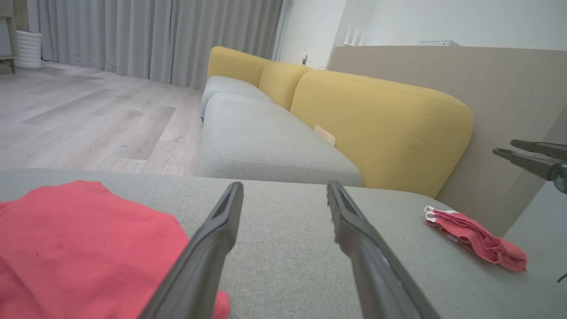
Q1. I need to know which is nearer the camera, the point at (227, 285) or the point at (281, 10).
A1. the point at (227, 285)

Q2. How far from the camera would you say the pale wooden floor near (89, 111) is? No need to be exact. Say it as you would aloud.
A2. one hundred fifty-one centimetres

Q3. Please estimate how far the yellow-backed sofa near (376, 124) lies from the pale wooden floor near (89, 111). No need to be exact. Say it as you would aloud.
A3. one hundred ninety centimetres

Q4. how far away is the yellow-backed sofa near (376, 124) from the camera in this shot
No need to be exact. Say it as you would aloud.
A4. eighty-three centimetres

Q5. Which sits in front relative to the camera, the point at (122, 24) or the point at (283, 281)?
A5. the point at (283, 281)

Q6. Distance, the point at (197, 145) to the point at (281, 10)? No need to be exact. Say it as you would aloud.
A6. two hundred eighty-five centimetres

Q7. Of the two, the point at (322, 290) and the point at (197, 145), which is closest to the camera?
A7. the point at (322, 290)

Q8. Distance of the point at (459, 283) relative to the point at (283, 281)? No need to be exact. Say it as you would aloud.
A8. twenty-eight centimetres

